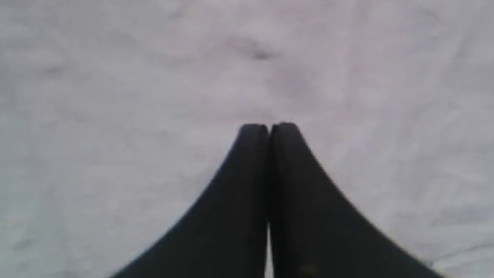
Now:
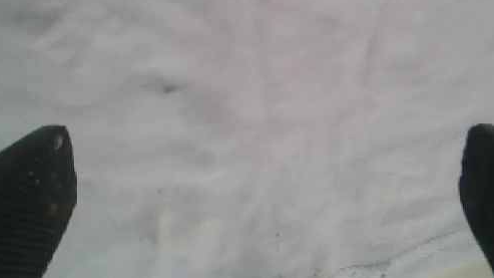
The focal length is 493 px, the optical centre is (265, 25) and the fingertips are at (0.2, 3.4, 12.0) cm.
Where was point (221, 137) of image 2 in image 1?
[299, 113]
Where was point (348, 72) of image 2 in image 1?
[434, 69]
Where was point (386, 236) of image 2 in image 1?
[436, 236]
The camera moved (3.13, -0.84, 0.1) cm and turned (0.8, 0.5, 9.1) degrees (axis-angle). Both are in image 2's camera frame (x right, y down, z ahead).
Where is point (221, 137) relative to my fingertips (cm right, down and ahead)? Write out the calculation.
Same point in image 1: (299, 113)
Lens distortion: small
Corrected for the turn = (299, 113) rotated by (-0.8, -0.5, -9.1) degrees = (309, 114)
Shift in x = 309 - 221 = 88 px
Pixels from centre = 309 - 265 = 44 px
Depth = (focal length * move right - pixels from centre * move ahead) / shift = (493 * 3.13 - 44 * 0.1) / 88 = (1543.09 - 4.4) / 88 = 1538.69 / 88 = 17.5 cm
Right of the camera = (x - centre x) * depth / focal length = (221 - 265) * 17.5 / 493 = -1.6 cm
Down from the camera = (y - centre y) * depth / focal length = (137 - 25) * 17.5 / 493 = 4.0 cm
Offset = (right, down, depth) - fingertips = (-1.6, 4.0, 17.5) - (0.2, 3.4, 12.0) = (-1.8, 0.6, 5.5) cm
Would the fingertips close on that exact spot? no
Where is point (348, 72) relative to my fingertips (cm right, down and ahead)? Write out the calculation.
Same point in image 1: (434, 69)
Lens distortion: small
Corrected for the turn = (434, 69) rotated by (-0.8, -0.5, -9.1) degrees = (435, 49)
Shift in x = 435 - 348 = 87 px
Pixels from centre = 435 - 265 = 170 px
Depth = (focal length * move right - pixels from centre * move ahead) / shift = (493 * 3.13 - 170 * 0.1) / 87 = (1543.09 - 17) / 87 = 1526.09 / 87 = 17.5 cm
Right of the camera = (x - centre x) * depth / focal length = (348 - 265) * 17.5 / 493 = 2.9 cm
Down from the camera = (y - centre y) * depth / focal length = (72 - 25) * 17.5 / 493 = 1.7 cm
Offset = (right, down, depth) - fingertips = (2.9, 1.7, 17.5) - (0.2, 3.4, 12.0) = (2.7, -1.7, 5.5) cm
Would the fingertips close on that exact spot? no
